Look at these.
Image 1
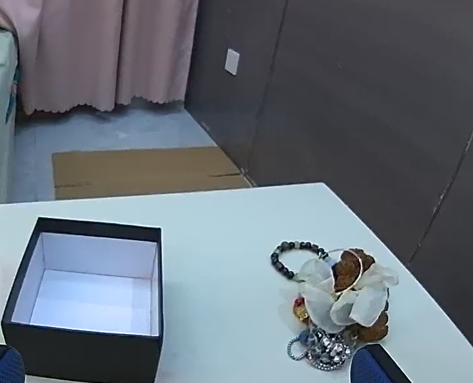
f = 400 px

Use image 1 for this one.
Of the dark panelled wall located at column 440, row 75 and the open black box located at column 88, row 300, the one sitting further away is the dark panelled wall.
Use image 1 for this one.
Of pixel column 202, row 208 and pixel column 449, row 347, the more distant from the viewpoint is pixel column 202, row 208.
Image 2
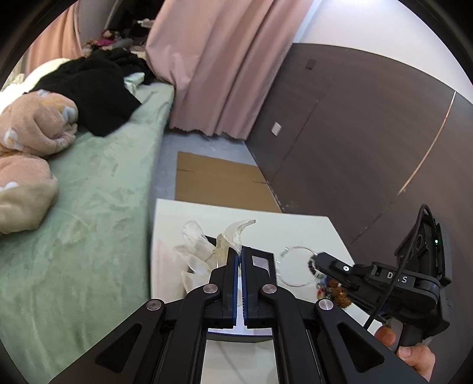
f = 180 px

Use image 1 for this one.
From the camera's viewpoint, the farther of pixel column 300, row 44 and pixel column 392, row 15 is pixel column 300, row 44.
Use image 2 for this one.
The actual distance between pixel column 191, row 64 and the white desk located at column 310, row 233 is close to 128cm.
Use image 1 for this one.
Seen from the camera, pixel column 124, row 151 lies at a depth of 146cm.
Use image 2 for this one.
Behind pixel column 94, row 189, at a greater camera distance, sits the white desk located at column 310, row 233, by 15cm.
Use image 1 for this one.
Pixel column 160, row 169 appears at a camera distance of 139cm.
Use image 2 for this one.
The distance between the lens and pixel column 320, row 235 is 40cm.
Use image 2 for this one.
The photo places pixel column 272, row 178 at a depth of 131cm.
